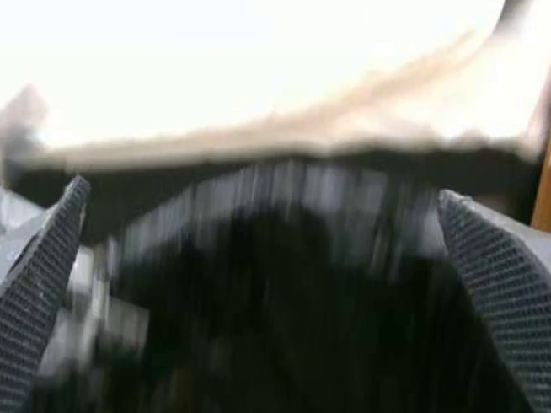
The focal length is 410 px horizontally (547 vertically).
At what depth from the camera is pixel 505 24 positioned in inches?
42.87

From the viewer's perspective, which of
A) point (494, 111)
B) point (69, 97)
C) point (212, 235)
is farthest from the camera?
point (494, 111)

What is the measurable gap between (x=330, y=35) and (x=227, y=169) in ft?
0.866

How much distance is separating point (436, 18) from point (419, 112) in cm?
14.4

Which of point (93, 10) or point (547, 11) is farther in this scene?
point (547, 11)

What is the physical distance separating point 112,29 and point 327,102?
382mm

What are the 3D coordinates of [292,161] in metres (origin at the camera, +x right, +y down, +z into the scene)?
(0.032, -0.065, 0.820)

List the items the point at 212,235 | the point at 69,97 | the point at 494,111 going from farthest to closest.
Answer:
the point at 494,111, the point at 212,235, the point at 69,97

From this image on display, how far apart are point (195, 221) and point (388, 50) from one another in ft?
1.446

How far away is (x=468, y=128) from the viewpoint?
0.995 meters

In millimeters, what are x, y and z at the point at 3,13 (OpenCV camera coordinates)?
(-370, -198, 528)

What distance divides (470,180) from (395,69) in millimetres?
371

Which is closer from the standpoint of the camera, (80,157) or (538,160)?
(80,157)

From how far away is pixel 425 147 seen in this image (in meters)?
0.950

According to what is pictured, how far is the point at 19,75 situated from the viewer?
53.6 centimetres

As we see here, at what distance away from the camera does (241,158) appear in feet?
2.472

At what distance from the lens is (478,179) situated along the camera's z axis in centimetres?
107.0

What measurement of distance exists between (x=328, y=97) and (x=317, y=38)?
8.2 cm

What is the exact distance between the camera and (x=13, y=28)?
0.532 m

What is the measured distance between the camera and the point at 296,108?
0.738m

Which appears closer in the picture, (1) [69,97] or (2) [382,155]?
(1) [69,97]

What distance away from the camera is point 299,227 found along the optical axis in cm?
86.7

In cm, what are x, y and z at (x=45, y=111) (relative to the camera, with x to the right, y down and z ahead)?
(-32.6, -10.1, 55.5)
